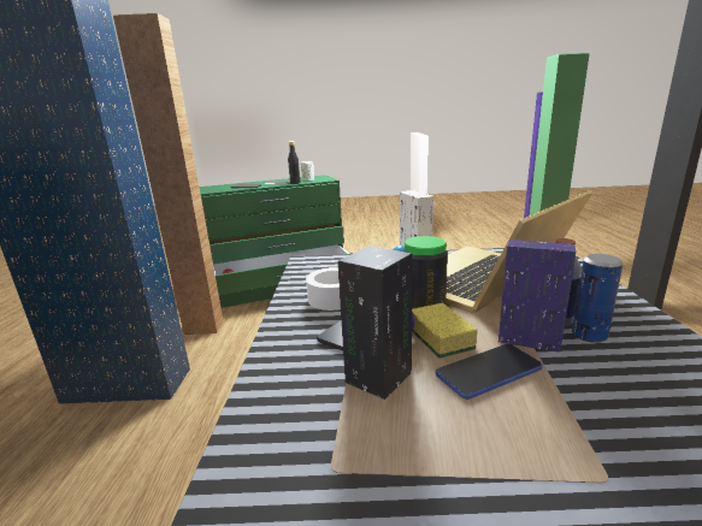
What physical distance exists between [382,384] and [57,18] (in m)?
1.328

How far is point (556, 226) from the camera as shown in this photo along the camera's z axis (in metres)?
0.793

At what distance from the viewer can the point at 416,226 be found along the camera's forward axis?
0.954m

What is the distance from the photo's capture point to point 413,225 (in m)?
0.964

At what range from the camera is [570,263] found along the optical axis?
57.0 centimetres

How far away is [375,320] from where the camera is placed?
0.504 meters

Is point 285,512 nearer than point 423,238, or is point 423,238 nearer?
point 285,512

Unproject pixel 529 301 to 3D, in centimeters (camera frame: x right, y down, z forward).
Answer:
(26.8, 5.8, 61.1)

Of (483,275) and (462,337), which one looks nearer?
(462,337)

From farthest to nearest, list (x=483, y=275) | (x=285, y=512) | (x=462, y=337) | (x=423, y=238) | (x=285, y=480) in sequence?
1. (x=483, y=275)
2. (x=423, y=238)
3. (x=462, y=337)
4. (x=285, y=480)
5. (x=285, y=512)

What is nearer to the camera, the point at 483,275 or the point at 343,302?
the point at 343,302

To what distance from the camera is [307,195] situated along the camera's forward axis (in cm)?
238.6

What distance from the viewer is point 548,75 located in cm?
225.4

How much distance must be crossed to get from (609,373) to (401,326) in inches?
12.05

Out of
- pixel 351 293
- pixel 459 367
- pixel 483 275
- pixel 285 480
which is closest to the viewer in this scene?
pixel 285 480

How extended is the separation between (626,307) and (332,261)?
64.3cm

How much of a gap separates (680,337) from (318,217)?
1.985 m

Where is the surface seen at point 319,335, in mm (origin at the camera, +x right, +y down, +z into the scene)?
(-52, 121, 689)

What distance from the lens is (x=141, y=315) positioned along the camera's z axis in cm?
145.8

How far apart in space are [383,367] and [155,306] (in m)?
1.232

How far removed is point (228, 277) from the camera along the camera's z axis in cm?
214.9

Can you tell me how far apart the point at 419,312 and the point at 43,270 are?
1.350 m

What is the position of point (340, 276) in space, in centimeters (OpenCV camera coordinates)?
(-1.4, 1.7, 51.8)
